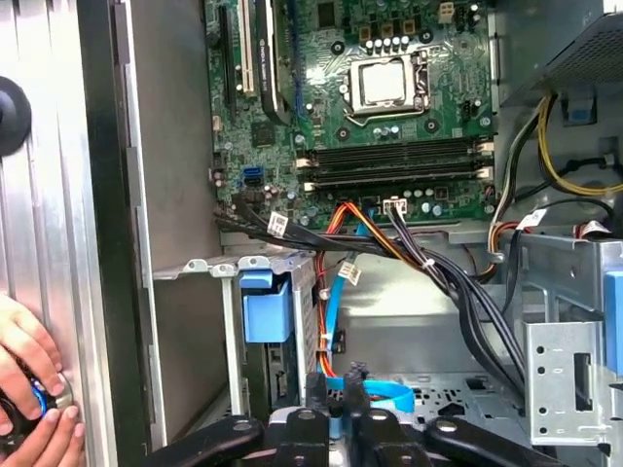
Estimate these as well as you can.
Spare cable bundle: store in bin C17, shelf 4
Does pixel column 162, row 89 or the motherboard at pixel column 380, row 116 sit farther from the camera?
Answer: The motherboard at pixel column 380, row 116
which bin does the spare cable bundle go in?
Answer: It goes in bin C17.
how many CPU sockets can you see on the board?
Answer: There is one CPU socket.
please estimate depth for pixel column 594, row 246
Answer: Approx. 18.4 cm
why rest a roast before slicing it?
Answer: Resting lets the juices settle back into the meat so less runs out when you cut it.
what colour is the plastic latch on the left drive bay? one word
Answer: Blue
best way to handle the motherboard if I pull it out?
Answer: Ground yourself, hold by the edges
